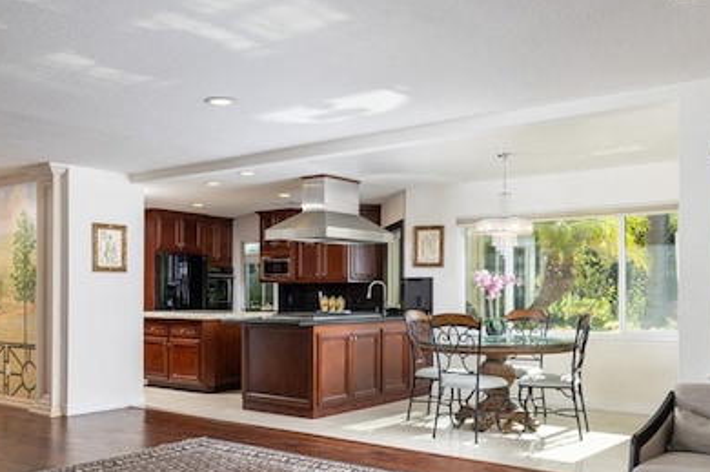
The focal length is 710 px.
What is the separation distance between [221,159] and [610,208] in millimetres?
3785

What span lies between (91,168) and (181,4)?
168 inches

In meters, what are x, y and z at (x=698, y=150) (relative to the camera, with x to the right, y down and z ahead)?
(1.94, -0.48, 4.16)

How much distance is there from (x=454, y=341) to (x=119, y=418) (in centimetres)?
311

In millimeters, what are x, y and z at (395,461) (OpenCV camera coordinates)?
(273, 1511, 4646)

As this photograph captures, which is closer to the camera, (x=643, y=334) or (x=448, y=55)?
(x=448, y=55)

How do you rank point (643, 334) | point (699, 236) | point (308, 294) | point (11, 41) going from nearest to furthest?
point (11, 41) < point (699, 236) < point (643, 334) < point (308, 294)

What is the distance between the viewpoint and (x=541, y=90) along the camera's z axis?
14.2ft

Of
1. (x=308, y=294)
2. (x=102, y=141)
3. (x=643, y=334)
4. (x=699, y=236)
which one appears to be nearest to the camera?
(x=699, y=236)

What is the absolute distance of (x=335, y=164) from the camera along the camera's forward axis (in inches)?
257

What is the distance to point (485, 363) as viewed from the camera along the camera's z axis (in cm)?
633

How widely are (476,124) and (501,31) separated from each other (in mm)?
1573

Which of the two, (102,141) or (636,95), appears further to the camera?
(102,141)

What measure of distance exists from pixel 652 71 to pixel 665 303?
3504 millimetres

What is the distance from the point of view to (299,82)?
13.6 ft

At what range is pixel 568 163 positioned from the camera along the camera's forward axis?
670cm

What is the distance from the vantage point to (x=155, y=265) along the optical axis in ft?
32.2

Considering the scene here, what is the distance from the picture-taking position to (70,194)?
6706 millimetres

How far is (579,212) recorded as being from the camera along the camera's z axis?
725cm

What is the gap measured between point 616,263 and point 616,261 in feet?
0.06

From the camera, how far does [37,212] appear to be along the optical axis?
22.7 feet

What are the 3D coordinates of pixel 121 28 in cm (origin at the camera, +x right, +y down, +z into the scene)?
(-107, -94, 328)
